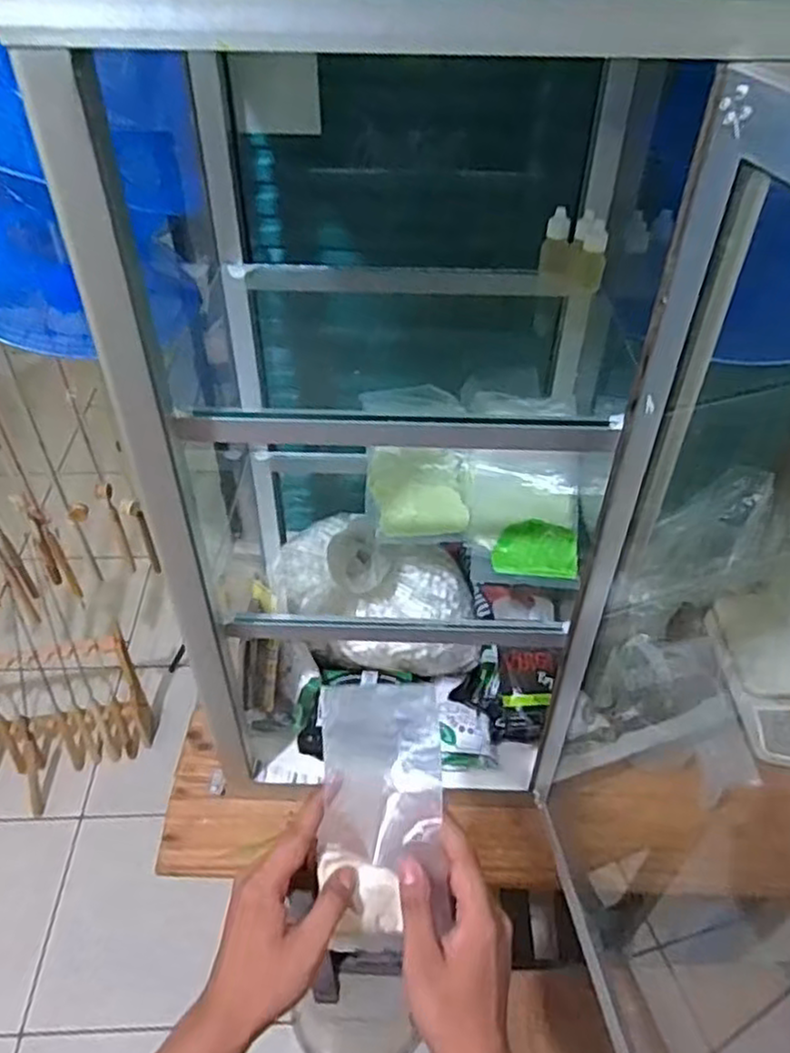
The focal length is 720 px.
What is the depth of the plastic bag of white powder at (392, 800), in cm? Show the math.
Edge pixels: (370, 683), (388, 948)
Actual size ≈ 18.9 cm
Apparent size = √((388 - 370)² + (948 - 683)²) = 266 px
Depth = focal length × actual size / apparent size = 720 × 18.9 / 266 = 51.2 cm
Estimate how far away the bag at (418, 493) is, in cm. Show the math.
Edge pixels: (366, 493), (463, 493)
Actual size ≈ 9.7 cm
Apparent size = 463 - 366 = 97 px
Depth = focal length × actual size / apparent size = 720 × 9.7 / 97 = 72.0 cm
